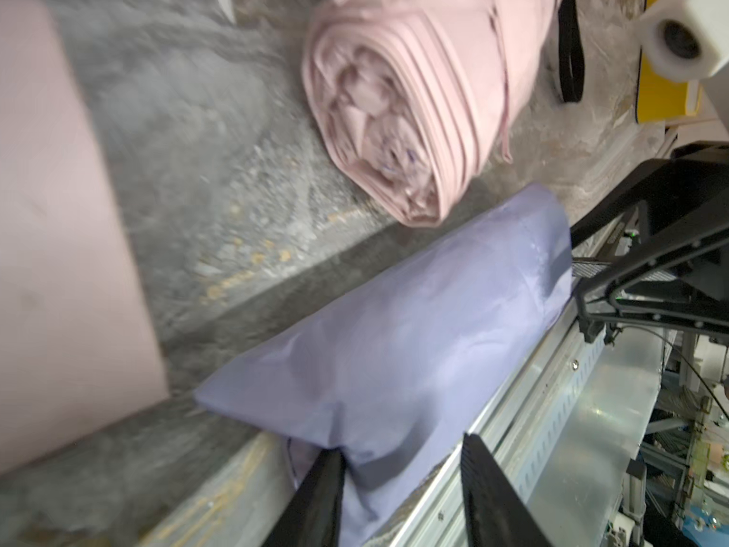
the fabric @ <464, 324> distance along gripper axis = 3.4 cm
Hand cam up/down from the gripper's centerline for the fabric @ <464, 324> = up
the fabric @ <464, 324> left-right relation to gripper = right
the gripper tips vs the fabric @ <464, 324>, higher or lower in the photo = lower
